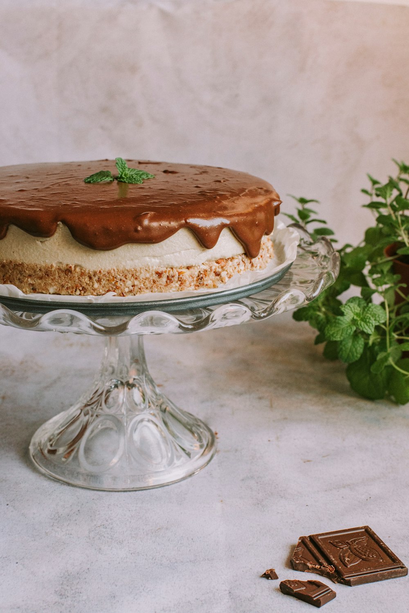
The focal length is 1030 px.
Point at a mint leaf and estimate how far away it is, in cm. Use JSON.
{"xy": [367, 377], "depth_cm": 80.8}
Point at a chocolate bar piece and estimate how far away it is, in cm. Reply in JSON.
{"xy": [308, 591], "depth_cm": 60.9}
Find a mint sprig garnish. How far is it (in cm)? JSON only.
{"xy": [121, 175], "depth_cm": 69.1}
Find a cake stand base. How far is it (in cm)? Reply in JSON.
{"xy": [122, 431], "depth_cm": 73.3}
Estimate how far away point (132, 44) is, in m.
1.010
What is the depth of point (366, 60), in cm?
104.9
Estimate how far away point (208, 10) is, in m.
1.011
